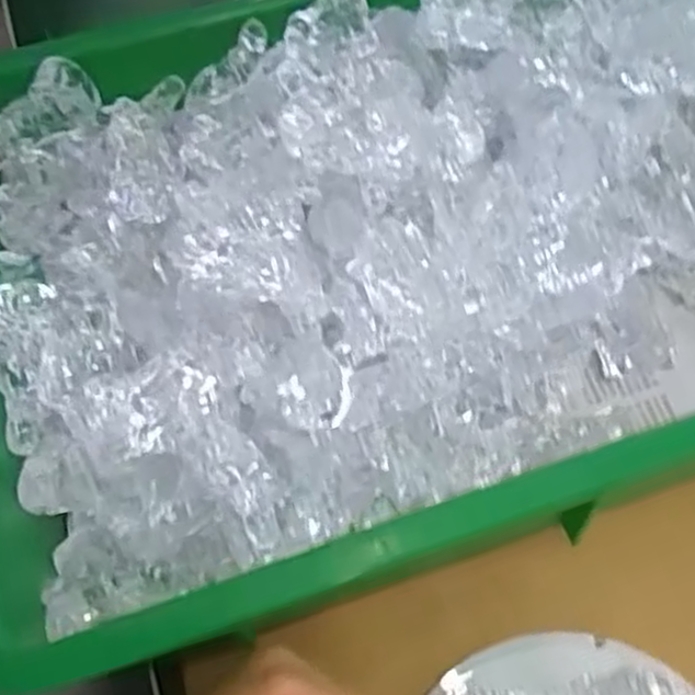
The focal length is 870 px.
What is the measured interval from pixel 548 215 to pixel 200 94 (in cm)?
17.2

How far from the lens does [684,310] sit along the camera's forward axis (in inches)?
15.96

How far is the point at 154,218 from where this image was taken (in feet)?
1.256

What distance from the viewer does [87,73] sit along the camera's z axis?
404 mm

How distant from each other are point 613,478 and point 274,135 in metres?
0.206

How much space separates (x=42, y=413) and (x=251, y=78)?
17.5 cm

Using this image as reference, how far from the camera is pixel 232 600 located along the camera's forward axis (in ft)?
0.882

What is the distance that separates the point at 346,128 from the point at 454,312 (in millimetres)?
88

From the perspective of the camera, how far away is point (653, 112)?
1.206 feet

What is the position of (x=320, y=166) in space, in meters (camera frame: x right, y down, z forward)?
(-0.011, -0.078, 0.374)

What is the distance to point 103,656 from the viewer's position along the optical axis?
26.6cm

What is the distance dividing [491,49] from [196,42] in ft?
0.440

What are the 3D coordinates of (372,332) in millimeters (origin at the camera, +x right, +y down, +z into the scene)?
(11, -6, 352)

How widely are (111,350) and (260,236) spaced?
0.077 metres

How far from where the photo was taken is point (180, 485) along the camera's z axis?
335mm

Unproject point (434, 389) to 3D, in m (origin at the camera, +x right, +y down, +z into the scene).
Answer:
(0.036, 0.017, 0.351)

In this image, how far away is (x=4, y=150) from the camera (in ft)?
1.328

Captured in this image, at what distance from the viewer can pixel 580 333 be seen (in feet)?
1.233
